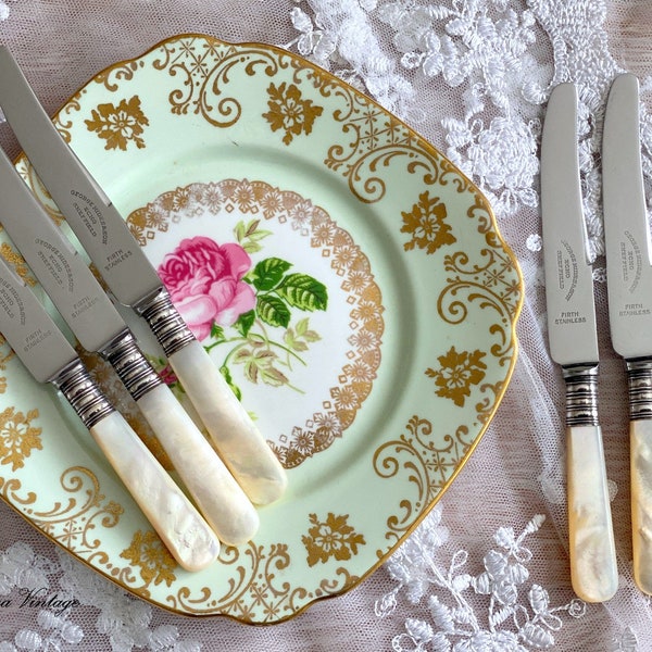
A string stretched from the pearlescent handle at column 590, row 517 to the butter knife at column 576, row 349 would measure 5cm.
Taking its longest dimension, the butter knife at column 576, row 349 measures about 17cm.
